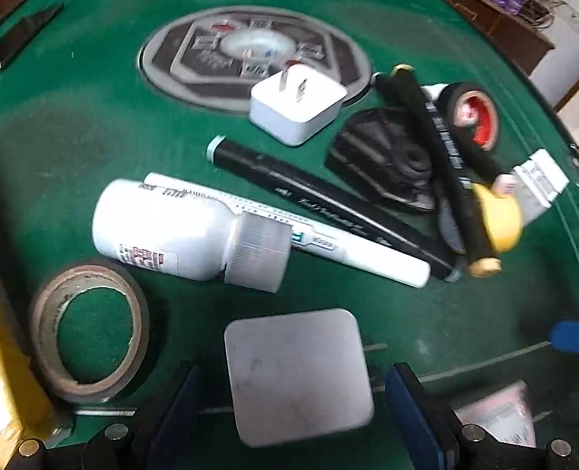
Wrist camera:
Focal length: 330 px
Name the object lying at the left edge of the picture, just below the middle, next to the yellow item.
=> It is a roll of tape.
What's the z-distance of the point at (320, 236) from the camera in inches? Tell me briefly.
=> Depth: 5.7 in.
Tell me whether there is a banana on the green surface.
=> No, there isn't.
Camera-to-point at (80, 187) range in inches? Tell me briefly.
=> 5.9 in from the camera.
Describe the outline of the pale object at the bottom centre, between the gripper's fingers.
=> It is roughly square with rounded corners.
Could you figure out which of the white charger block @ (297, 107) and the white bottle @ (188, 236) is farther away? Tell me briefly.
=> The white charger block is the more distant one.
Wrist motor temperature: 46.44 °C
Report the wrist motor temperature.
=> 46.44 °C
